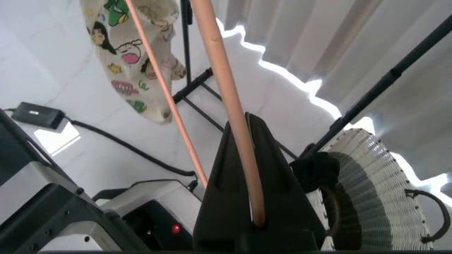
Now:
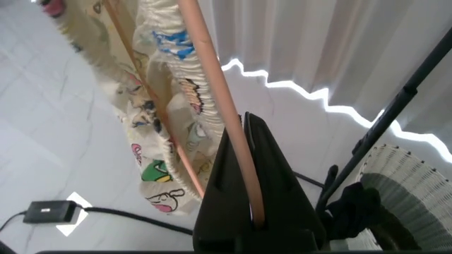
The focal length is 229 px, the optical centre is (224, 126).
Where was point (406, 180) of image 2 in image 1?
[369, 165]
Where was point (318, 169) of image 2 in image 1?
[297, 145]
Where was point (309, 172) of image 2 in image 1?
[289, 144]
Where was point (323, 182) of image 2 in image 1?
[298, 155]
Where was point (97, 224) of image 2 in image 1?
[81, 138]
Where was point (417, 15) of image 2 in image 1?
[434, 12]
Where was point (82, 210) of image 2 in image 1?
[69, 122]
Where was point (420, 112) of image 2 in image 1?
[404, 112]
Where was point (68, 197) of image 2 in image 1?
[57, 107]
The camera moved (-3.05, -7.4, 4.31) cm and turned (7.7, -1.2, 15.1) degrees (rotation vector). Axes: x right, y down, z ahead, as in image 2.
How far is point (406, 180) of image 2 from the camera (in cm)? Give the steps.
In image 1: (369, 165)
Lens distortion: small
Without the rotation = (369, 165) rotated by (-7.7, 1.2, -15.1) degrees = (388, 156)
Parallax in y = 156 - 180 = -24 px
Pixels from centre = 156 - 126 = 30 px
Depth = (focal length * move down - pixels from centre * move ahead) / parallax = (229 * (-7.4) - 30 * 4.31) / (-24) = (-1694.6 - 129.3) / (-24) = -1823.9 / (-24) = 76.0 cm
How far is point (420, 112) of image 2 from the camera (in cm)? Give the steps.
In image 1: (404, 112)
Lens distortion: small
Without the rotation = (404, 112) rotated by (-7.7, 1.2, -15.1) degrees = (403, 95)
Parallax in x = 403 - 420 = -17 px
Pixels from centre = 403 - 224 = 179 px
Depth = (focal length * move right - pixels from centre * move ahead) / parallax = (229 * (-3.05) - 179 * 4.31) / (-17) = (-698.45 - 771.49) / (-17) = -1469.94 / (-17) = 86.5 cm
